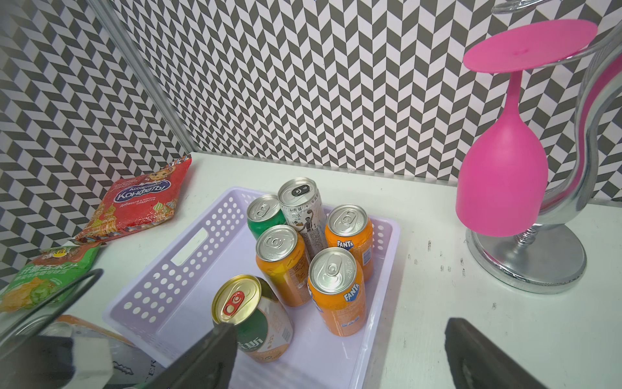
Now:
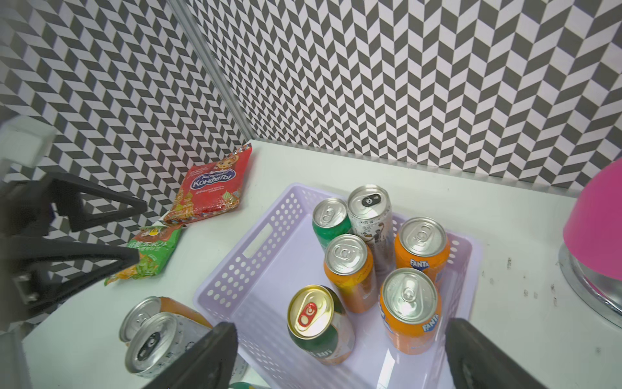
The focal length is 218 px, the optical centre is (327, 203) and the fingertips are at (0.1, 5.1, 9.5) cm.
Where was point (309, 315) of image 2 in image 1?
[235, 304]
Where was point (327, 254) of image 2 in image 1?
[259, 245]
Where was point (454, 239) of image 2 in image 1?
[379, 224]
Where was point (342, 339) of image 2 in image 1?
[274, 327]
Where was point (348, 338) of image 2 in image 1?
[282, 328]
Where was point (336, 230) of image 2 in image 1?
[270, 224]
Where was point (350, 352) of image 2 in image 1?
[286, 345]
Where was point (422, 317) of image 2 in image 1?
[343, 287]
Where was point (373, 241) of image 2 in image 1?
[305, 230]
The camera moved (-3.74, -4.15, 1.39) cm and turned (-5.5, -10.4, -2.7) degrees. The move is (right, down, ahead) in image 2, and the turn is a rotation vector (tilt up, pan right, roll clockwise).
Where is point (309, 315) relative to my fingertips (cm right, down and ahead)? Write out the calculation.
In image 1: (235, 304)
Lens distortion: small
Corrected for the turn = (235, 304) rotated by (5.5, 10.4, 2.7) degrees = (277, 272)
Shift in y = 272 - 315 = -43 px
Pixels from centre = 272 - 203 = 69 px
Depth = (focal length * move down - pixels from centre * move ahead) / shift = (218 * (-4.15) - 69 * 1.39) / (-43) = (-904.7 - 95.91) / (-43) = -1000.61 / (-43) = 23.3 cm
Right of the camera ≈ -2.0 cm
Down from the camera ≈ 11.2 cm
Offset = (right, down, depth) - fingertips = (-2.0, 11.2, 23.3) - (0.1, 5.1, 9.5) = (-2.1, 6.1, 13.8) cm
If I closed now, would that point be between the fingertips? no
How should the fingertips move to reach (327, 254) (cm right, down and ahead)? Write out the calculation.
In image 1: (259, 245)
Lens distortion: small
Corrected for the turn = (259, 245) rotated by (5.5, 10.4, 2.7) degrees = (300, 220)
Shift in y = 220 - 254 = -34 px
Pixels from centre = 220 - 203 = 17 px
Depth = (focal length * move down - pixels from centre * move ahead) / shift = (218 * (-4.15) - 17 * 1.39) / (-34) = (-904.7 - 23.63) / (-34) = -928.33 / (-34) = 27.3 cm
Right of the camera ≈ 0.0 cm
Down from the camera ≈ 6.0 cm
Offset = (right, down, depth) - fingertips = (0.0, 6.0, 27.3) - (0.1, 5.1, 9.5) = (-0.1, 0.9, 17.8) cm
If I closed now, would that point be between the fingertips? no
